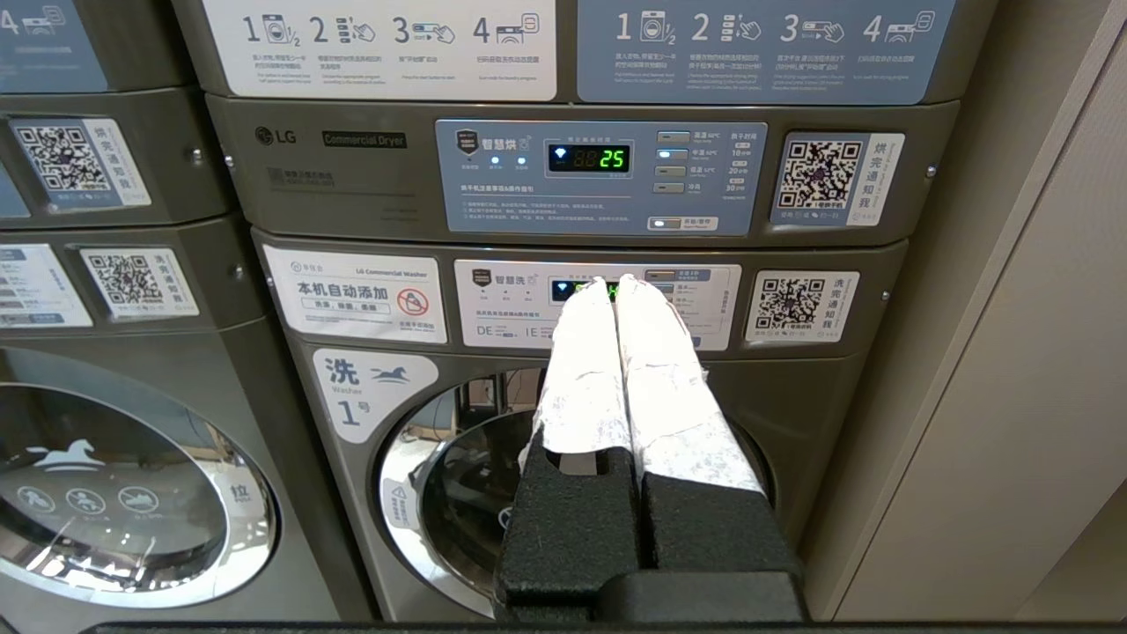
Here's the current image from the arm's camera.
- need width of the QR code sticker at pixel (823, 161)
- About 64 millimeters across.
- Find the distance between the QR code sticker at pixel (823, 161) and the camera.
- Maybe 508 millimeters.
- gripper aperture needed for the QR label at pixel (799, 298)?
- Looks like 103 millimeters.
